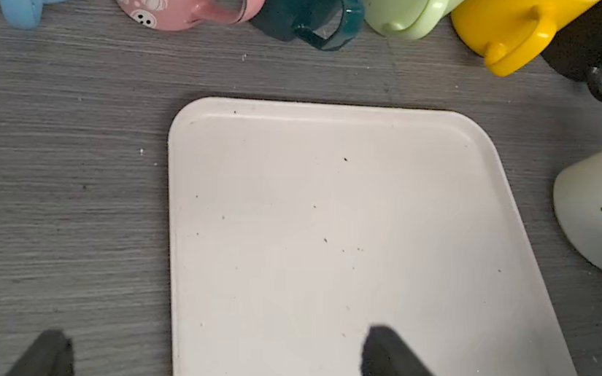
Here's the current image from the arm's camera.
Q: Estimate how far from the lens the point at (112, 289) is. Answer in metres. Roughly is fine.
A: 0.29 metres.
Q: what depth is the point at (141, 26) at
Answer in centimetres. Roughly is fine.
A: I'd say 35 centimetres.
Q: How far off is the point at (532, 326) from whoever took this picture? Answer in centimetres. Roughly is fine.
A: I'd estimate 41 centimetres.
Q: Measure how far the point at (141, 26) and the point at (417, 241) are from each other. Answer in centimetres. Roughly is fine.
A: That's roughly 25 centimetres.
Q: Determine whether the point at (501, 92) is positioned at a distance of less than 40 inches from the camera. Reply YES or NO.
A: YES
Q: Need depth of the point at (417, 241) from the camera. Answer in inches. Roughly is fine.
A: 15 inches from the camera.
